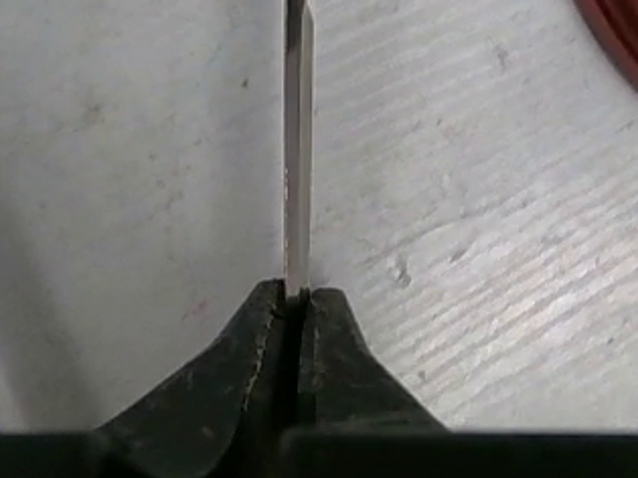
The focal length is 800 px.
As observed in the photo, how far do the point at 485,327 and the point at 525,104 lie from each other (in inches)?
1.79

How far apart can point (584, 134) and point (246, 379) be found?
94 millimetres

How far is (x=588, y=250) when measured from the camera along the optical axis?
0.16 metres

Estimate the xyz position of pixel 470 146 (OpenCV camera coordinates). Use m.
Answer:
(0.030, -0.018, 0.157)

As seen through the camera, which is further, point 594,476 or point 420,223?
point 420,223

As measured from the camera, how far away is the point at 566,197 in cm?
15.9

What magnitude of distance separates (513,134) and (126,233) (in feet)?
0.26

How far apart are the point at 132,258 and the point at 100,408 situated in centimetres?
3.1

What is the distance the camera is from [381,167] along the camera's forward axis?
156mm

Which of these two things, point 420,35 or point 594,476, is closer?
point 594,476

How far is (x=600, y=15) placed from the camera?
5.96 inches

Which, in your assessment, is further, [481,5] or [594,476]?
[481,5]

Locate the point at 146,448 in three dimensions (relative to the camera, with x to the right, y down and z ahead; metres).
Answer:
(-0.016, 0.020, 0.076)

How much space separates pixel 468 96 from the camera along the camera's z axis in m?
0.16

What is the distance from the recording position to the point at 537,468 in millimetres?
33

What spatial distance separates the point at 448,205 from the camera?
158 mm

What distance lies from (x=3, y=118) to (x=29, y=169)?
11mm

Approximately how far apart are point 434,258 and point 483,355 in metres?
0.02

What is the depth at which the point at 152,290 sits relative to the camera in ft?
0.51

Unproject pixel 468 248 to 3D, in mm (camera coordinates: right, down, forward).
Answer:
(30, 2, 159)

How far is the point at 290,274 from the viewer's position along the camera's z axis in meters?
0.16
